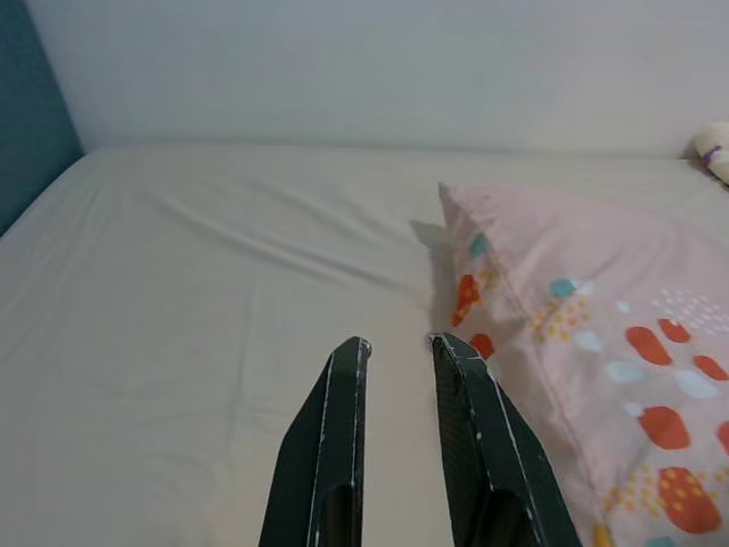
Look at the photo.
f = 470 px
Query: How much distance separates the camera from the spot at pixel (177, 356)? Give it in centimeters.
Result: Roughly 53.9 cm from the viewpoint.
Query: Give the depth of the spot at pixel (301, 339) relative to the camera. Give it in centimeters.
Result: I'd say 56.1 cm.
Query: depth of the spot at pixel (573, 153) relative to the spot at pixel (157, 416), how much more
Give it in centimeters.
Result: 48.7 cm behind.
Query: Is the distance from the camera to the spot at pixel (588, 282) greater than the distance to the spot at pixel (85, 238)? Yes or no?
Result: no
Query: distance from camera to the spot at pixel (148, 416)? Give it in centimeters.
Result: About 47.8 cm.
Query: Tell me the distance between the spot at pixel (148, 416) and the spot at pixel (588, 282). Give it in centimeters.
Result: ~45.0 cm
